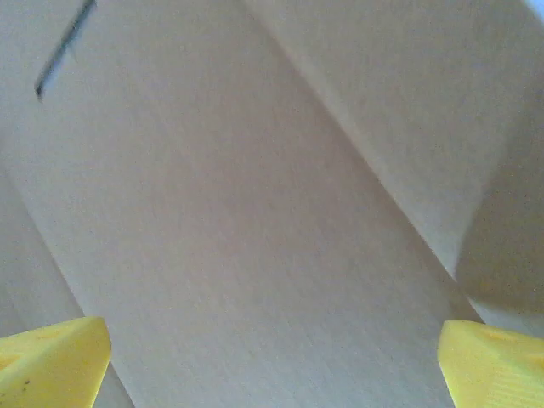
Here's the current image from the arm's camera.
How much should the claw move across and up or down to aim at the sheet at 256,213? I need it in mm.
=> left: 7 mm / up: 17 mm
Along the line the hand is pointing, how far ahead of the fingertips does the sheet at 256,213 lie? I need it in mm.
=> 43 mm
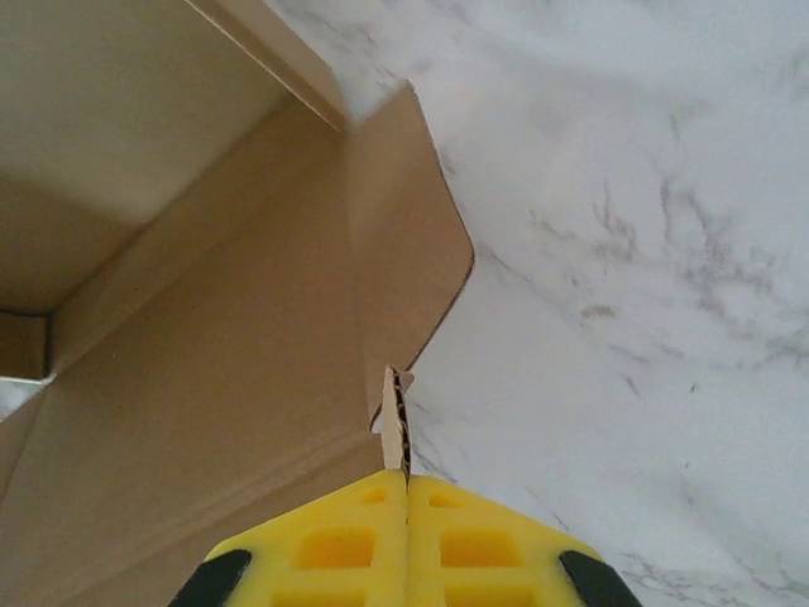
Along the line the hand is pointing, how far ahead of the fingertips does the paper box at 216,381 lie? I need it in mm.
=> 141 mm
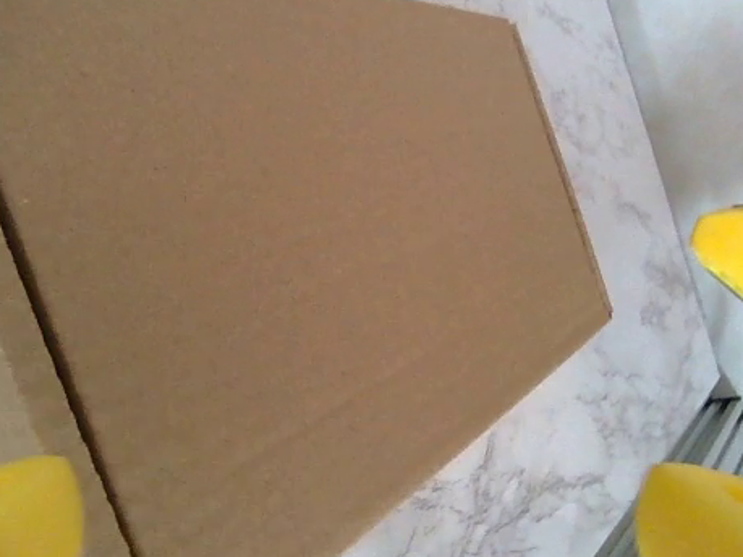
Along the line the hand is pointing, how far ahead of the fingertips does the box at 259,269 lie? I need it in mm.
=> 78 mm
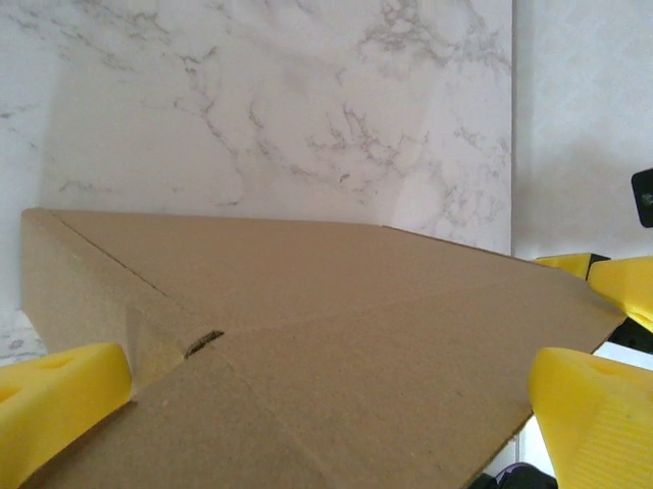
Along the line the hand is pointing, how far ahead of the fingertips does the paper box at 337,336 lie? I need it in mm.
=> 15 mm
